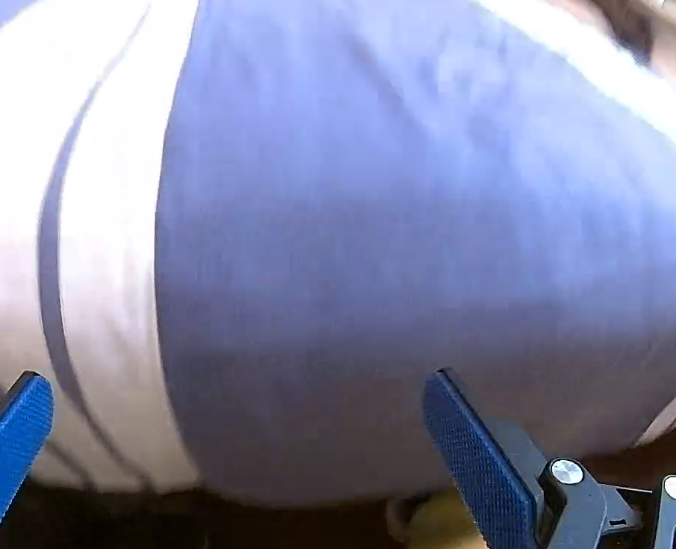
Estimate how far from the lens the spot at pixel [119, 123] is.
195 mm
Which is closer: the spot at pixel [629, 223], the spot at pixel [129, 211]?
the spot at pixel [129, 211]
At what distance from the camera does the spot at pixel [535, 53] appear?
422 mm
Is the gap between the camera and the spot at pixel [296, 469] smaller than 100 mm? True or false?
false
What is the depth value of the spot at pixel [559, 249]?
210 mm
Less than 500 mm between the lens and the spot at pixel [406, 362]? True or false?
true
